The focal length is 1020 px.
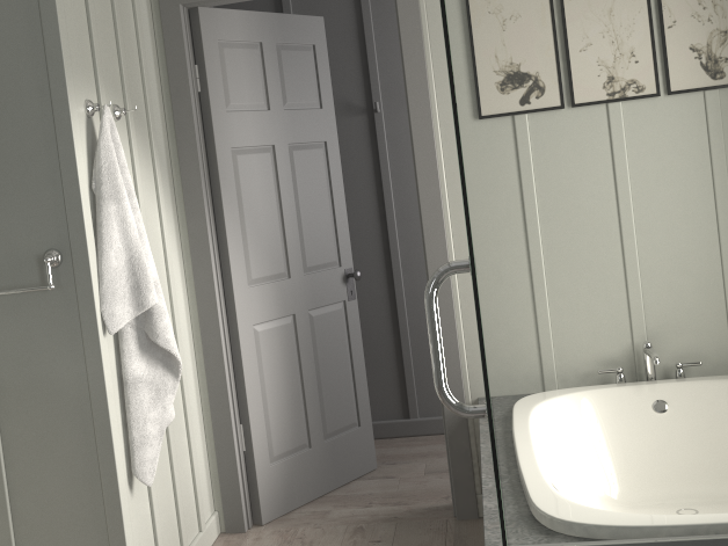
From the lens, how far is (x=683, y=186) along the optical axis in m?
1.03

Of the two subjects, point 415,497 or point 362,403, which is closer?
point 415,497

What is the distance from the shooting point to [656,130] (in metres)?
1.03

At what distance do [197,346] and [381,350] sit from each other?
148 centimetres

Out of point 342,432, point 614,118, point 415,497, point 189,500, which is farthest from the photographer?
point 342,432

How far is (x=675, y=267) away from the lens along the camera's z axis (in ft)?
3.42

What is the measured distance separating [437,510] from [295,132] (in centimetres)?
168

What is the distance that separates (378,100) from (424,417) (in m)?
1.64

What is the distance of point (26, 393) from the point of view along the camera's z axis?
309 centimetres

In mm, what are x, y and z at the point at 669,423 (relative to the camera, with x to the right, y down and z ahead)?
(304, 150, 1059)

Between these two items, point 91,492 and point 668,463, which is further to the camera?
point 91,492

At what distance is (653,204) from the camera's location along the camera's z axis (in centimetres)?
104

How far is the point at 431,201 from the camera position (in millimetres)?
3908

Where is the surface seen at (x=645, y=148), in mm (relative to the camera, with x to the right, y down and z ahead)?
(277, -123, 1034)

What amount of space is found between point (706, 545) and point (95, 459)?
2351mm

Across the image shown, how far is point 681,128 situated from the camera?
3.38 feet

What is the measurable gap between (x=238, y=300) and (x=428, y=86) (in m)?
1.13

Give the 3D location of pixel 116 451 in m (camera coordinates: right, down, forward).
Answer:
(-0.75, 0.54, 3.09)

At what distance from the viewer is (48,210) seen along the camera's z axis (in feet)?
9.93

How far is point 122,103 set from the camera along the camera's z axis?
349cm

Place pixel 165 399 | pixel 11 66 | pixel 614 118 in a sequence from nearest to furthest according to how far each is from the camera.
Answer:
pixel 614 118, pixel 11 66, pixel 165 399

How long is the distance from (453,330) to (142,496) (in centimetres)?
134

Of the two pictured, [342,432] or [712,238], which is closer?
[712,238]
